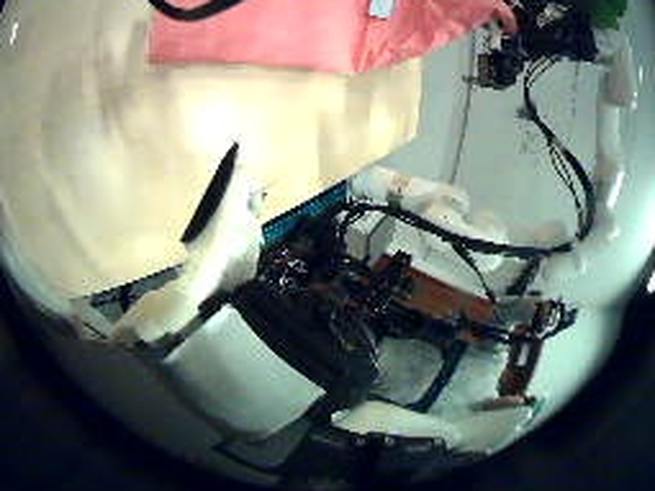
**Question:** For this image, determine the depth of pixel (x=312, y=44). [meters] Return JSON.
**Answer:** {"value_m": 0.167}

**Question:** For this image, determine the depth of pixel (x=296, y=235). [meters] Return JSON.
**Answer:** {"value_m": 0.501}

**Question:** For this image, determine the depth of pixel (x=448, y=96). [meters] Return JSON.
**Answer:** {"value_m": 0.763}

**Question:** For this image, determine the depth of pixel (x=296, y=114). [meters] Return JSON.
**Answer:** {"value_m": 0.257}

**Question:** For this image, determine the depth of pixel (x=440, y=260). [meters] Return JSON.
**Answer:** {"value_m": 1.697}

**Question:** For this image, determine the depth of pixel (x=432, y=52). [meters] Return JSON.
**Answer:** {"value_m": 0.613}

